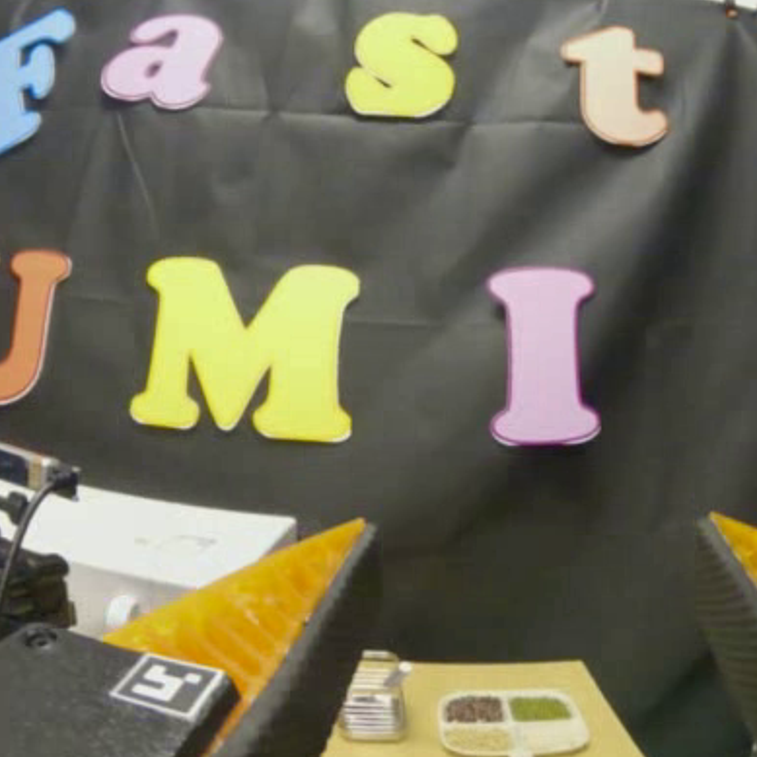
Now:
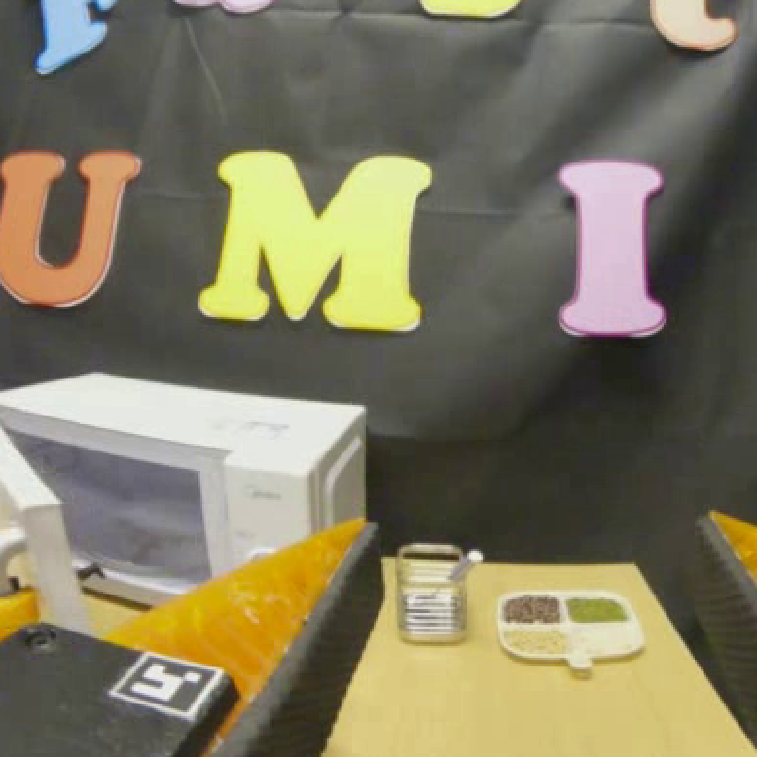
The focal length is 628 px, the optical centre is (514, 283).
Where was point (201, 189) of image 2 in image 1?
[131, 294]
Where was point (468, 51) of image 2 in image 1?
[395, 154]
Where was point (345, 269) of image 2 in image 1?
[274, 380]
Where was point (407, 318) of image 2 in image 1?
[338, 429]
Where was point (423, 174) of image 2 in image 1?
[351, 283]
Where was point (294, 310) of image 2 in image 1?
[225, 419]
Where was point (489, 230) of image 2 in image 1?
[418, 341]
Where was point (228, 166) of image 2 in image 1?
[157, 271]
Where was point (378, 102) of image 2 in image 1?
[306, 207]
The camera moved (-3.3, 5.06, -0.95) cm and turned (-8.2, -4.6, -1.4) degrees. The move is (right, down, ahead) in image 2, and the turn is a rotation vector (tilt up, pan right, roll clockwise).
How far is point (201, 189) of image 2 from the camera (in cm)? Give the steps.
Match in image 1: (131, 294)
Lens distortion: too large to triangulate
Depth ≈ 94.8 cm
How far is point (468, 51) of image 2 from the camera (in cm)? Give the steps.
Match in image 1: (395, 154)
Lens distortion: too large to triangulate
Depth ≈ 101.9 cm
